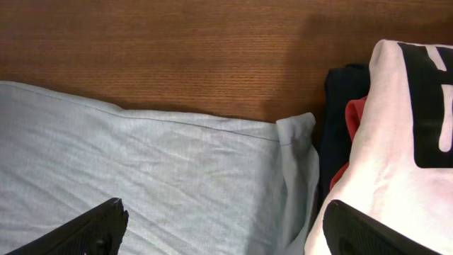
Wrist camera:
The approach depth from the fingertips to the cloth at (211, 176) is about 103 millimetres.
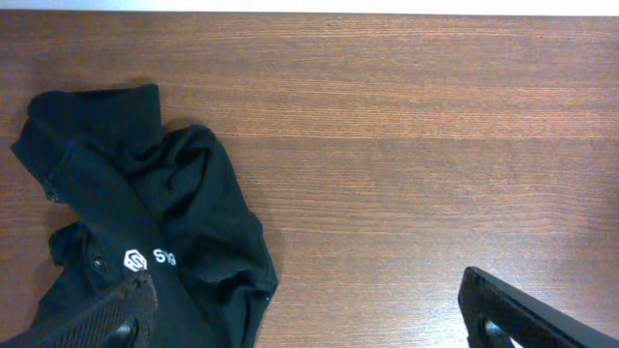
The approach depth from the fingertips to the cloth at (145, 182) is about 182 millimetres.
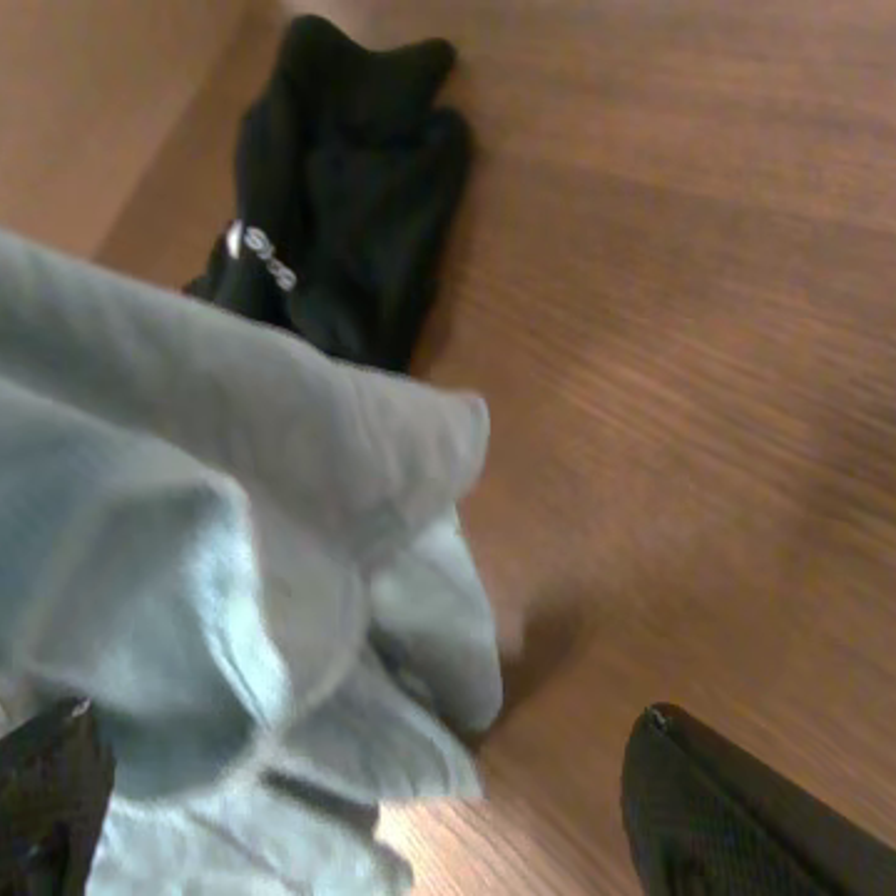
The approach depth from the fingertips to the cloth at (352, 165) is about 413 millimetres.
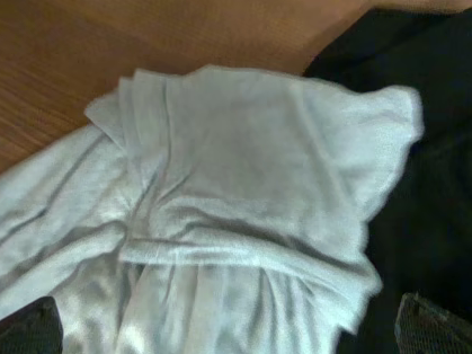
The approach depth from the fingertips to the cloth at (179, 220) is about 80 millimetres.
